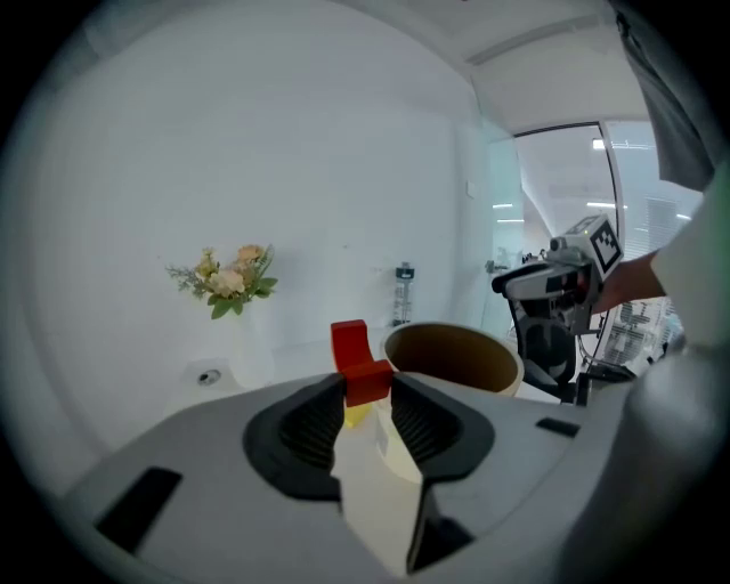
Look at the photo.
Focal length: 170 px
Q1. From this vantage point, how far off is the spot at (503, 371) (millimetres)? Return JSON.
A1. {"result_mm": 179}

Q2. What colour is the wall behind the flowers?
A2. The wall behind the flowers is white.

Q3. Point (343, 266) closer than the red angular block at (355, 353)? Return JSON.
A3. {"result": false}

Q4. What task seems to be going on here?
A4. The gripper is holding a block near an open round container, so it seems to be putting blocks into the container.

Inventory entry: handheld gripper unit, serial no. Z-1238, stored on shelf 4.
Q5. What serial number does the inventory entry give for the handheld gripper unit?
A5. The serial number given is Z-1238.

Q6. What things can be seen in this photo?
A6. The photo shows a gripper holding a block, a round open container, a vase of flowers, a bottle, a white table, a chair, and a person's arm with another gripper device.

